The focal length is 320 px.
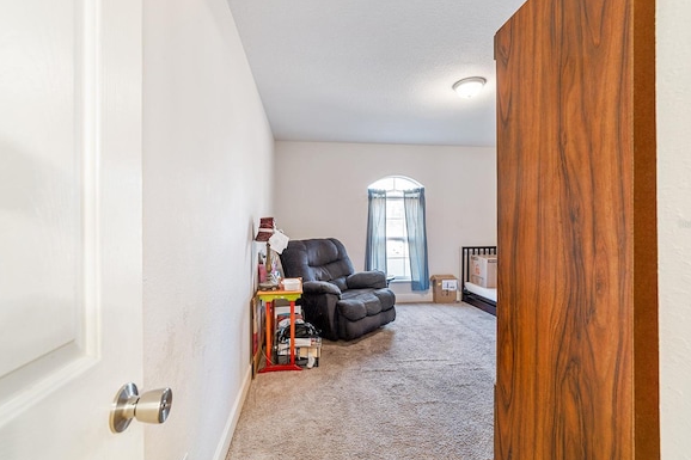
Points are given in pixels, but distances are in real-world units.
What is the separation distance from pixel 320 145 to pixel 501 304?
13.2 ft

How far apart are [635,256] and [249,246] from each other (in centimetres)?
223

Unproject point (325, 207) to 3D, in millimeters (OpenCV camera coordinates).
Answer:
(-304, -352, 4808)

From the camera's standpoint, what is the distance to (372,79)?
8.78 ft

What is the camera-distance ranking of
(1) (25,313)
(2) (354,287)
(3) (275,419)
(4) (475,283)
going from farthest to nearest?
(4) (475,283) > (2) (354,287) > (3) (275,419) > (1) (25,313)

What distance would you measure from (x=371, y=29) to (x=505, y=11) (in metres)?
0.78

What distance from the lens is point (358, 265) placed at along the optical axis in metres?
4.87

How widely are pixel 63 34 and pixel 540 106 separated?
116 centimetres

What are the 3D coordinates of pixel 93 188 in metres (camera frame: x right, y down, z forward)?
(-0.35, -0.06, 0.43)

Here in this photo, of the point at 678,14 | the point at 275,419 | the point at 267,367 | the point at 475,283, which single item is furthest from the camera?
the point at 475,283

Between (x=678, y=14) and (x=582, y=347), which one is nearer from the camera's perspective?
(x=678, y=14)

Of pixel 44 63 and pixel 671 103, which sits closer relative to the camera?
pixel 44 63

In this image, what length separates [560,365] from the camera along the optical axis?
0.95 m

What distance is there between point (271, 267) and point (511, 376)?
88.8 inches

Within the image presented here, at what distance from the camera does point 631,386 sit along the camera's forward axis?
74cm

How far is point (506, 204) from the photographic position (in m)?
1.19

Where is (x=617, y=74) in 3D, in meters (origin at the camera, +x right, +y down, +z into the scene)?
(0.65, -0.37, 0.76)

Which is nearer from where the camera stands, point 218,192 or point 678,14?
point 678,14

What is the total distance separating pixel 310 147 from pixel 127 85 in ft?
14.4

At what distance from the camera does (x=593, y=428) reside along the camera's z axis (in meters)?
0.84

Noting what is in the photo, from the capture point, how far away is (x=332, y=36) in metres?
2.04

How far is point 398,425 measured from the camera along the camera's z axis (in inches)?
76.6

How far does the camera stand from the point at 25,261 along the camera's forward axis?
1.09 ft
